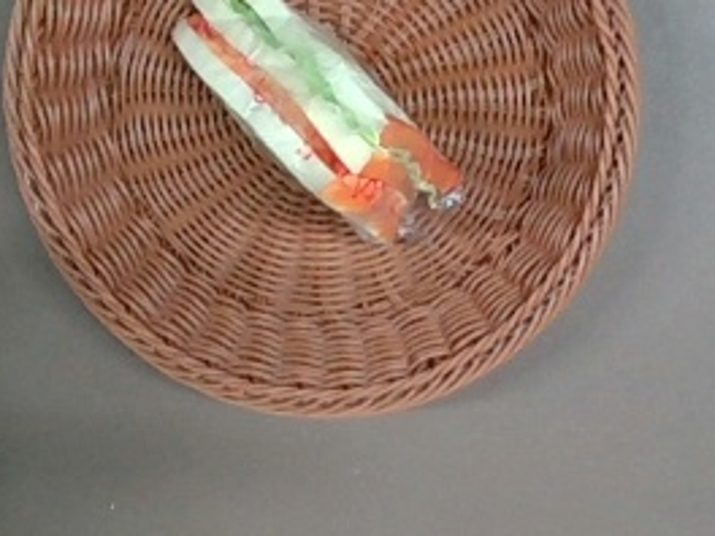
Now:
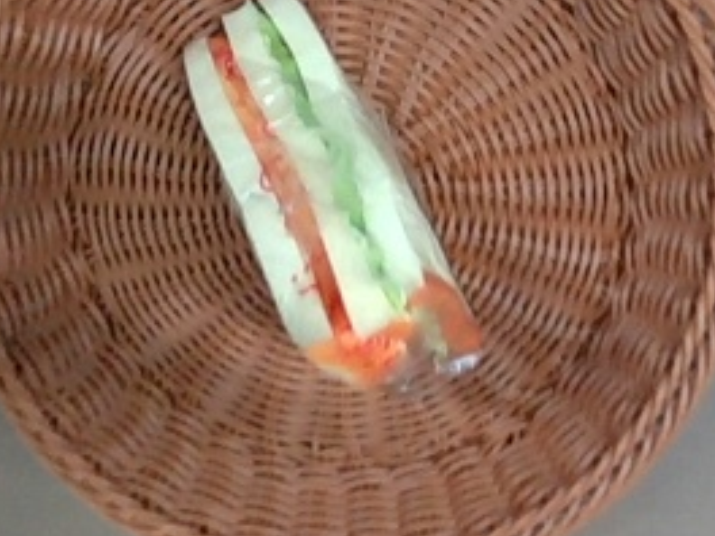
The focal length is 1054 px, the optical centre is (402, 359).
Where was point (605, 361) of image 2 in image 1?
[559, 163]
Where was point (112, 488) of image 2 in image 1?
[223, 375]
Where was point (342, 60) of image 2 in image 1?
[288, 0]
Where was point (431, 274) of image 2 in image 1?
[395, 118]
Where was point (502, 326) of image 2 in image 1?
[474, 163]
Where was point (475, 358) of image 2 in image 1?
[461, 194]
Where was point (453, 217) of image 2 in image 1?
[409, 91]
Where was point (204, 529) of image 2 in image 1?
[300, 384]
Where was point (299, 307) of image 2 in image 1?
[307, 167]
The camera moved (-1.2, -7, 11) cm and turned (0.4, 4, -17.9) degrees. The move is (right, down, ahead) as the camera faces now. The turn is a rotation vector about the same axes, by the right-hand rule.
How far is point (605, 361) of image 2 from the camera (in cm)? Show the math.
Same point in image 1: (559, 163)
Lens distortion: small
Without the rotation = (559, 163) rotated by (-0.4, -4, 17.9) degrees = (536, 218)
Disparity in y = 218 - 361 = -143 px
Pixels from centre = 218 - 359 = -141 px
Depth = (focal length * move down - pixels from centre * move ahead) / disparity = (1054 * (-7) - (-141) * 11) / (-143) = (-7378 - (-1551)) / (-143) = -5827 / (-143) = 40.7 cm
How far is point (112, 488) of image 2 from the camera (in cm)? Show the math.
Same point in image 1: (223, 375)
Lens distortion: small
Without the rotation = (223, 375) rotated by (-0.4, -4, 17.9) degrees = (150, 314)
Disparity in y = 314 - 488 = -174 px
Pixels from centre = 314 - 359 = -45 px
Depth = (focal length * move down - pixels from centre * move ahead) / disparity = (1054 * (-7) - (-45) * 11) / (-174) = (-7378 - (-495)) / (-174) = -6883 / (-174) = 39.6 cm
